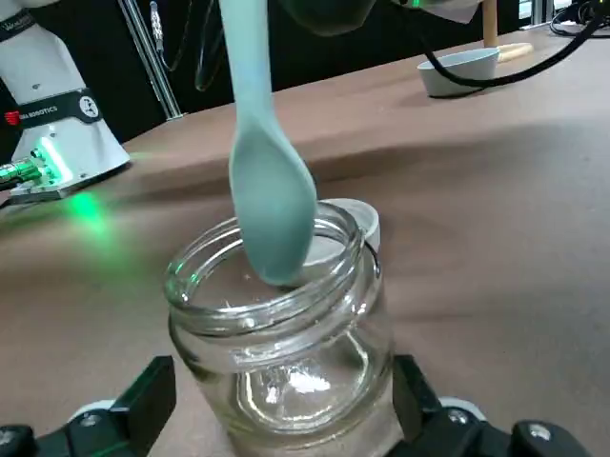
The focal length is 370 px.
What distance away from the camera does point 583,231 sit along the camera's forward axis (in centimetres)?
20.7

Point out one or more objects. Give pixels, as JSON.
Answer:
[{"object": "transparent spice bottle", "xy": [284, 338]}]

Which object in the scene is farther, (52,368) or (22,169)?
(22,169)

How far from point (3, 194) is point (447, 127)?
85.8 cm

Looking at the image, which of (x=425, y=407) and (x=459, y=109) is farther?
(x=459, y=109)

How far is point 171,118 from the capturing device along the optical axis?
1315 mm

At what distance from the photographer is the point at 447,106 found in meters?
0.519

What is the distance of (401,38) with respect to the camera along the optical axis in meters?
1.096

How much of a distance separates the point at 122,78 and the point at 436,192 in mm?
1181

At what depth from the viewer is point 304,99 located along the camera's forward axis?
91.0cm

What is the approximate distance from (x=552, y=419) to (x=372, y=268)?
80 millimetres

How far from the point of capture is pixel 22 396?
0.676 feet

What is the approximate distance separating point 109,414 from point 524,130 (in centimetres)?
40.8

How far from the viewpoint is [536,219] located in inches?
9.02

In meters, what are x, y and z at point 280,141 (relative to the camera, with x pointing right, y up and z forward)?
(-0.009, 0.033, 0.137)

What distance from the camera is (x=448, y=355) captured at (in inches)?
6.27

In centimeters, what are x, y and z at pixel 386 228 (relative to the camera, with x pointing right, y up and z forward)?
(5.8, 0.2, 26.7)

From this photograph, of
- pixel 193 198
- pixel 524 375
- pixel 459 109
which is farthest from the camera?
pixel 459 109
